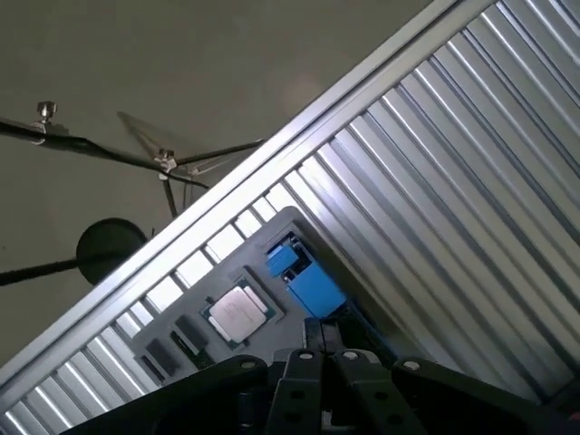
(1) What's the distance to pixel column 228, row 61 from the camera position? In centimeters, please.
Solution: about 114.7 centimeters
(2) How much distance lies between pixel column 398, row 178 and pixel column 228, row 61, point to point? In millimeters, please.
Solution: about 984 millimeters
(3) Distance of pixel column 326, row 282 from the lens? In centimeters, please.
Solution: about 18.6 centimeters
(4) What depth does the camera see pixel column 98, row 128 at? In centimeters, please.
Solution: about 116.0 centimeters
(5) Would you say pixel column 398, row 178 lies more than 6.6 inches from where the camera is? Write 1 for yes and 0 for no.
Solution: 1
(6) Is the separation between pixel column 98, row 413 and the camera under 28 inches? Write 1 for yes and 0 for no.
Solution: 1
